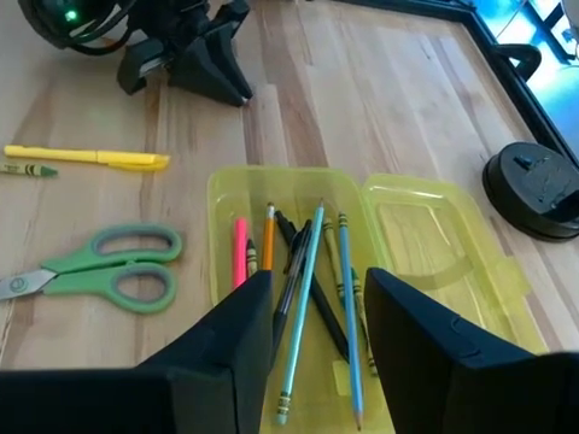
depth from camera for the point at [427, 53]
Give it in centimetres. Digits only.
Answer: 59.7
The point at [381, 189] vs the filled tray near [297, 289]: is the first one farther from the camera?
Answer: yes
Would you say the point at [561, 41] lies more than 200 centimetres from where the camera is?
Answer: yes
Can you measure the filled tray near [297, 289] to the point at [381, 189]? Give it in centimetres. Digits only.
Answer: 15.7
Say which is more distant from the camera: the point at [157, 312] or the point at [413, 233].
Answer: point at [413, 233]
